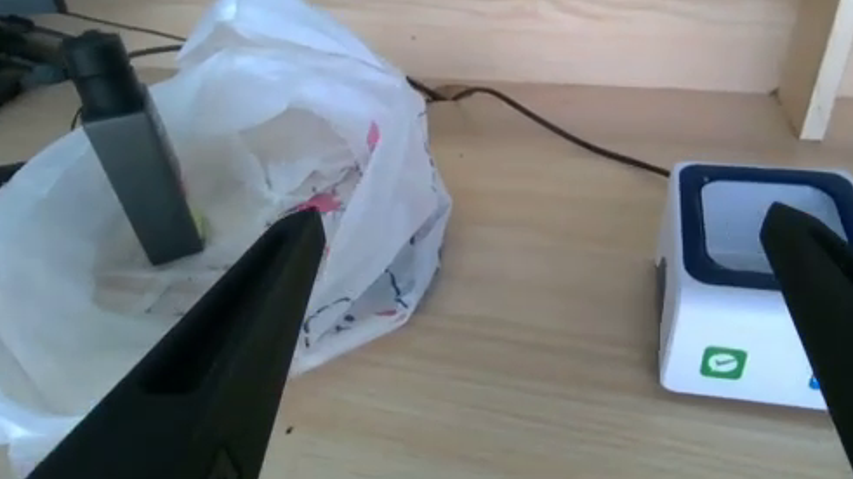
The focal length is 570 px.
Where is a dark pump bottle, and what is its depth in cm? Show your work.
Pixel: (134, 153)
Edge pixels: (85, 31), (174, 259)
Size in pixels = √((174 - 85)² + (259 - 31)²) = 245 px
Real size ≈ 12.9 cm
Distance = focal length × real size / size in pixels = 570 × 12.9 / 245 = 30.0 cm
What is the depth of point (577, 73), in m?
0.578
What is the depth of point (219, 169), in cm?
36.6
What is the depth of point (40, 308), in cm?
25.7
